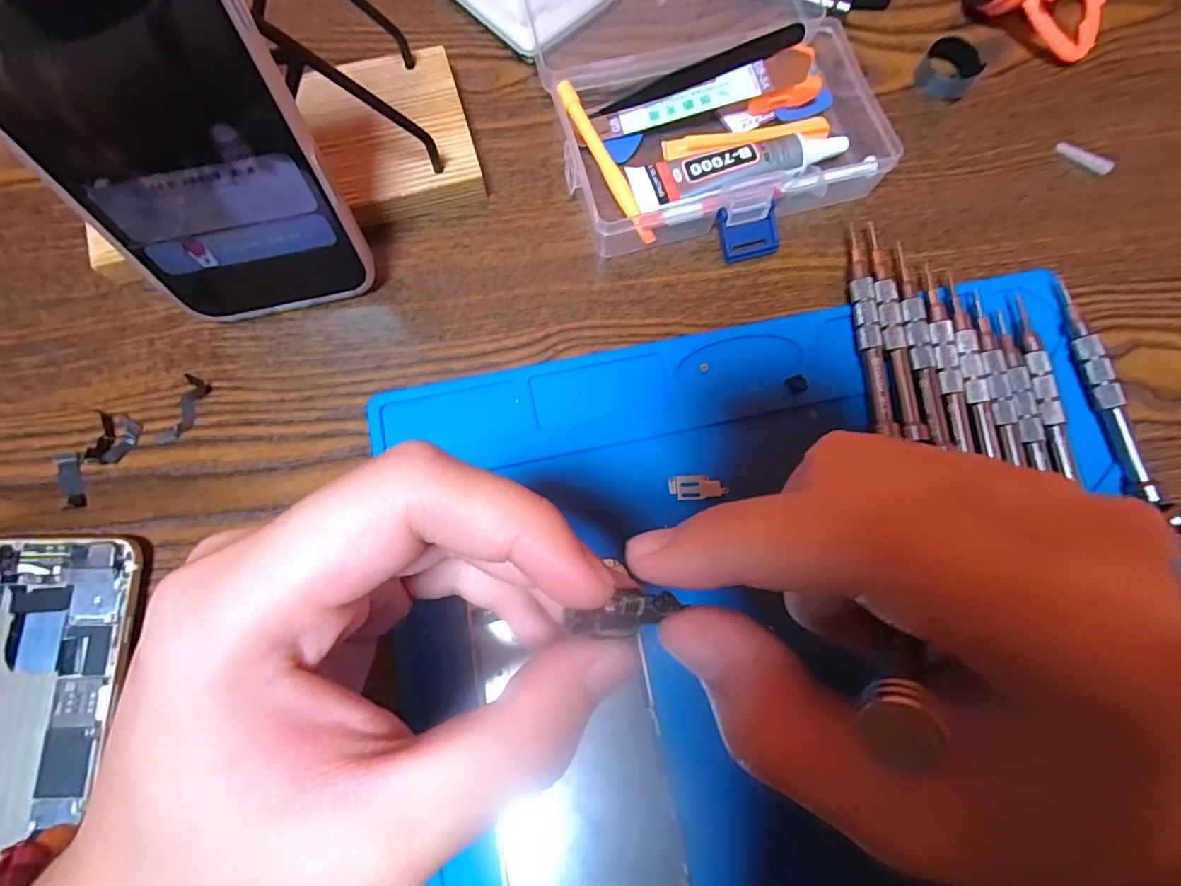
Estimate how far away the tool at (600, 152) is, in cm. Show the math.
Edges: (560, 81), (650, 244)
True size across the line of sight ~ 8.6 cm
Size in the image = sqrt((650 - 560)**2 + (244 - 81)**2) = 186 px
Focal length ~ 530 px
Distance from the camera = focal length * true size / size in the image = 530 * 8.6 / 186 = 24.5 cm
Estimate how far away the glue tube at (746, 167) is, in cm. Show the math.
Edges: (632, 191), (847, 149)
True size across the line of sight ~ 10.3 cm
Size in the image = sqrt((847 - 632)**2 + (191 - 149)**2) = 219 px
Distance from the camera = focal length * true size / size in the image = 530 * 10.3 / 219 = 24.9 cm
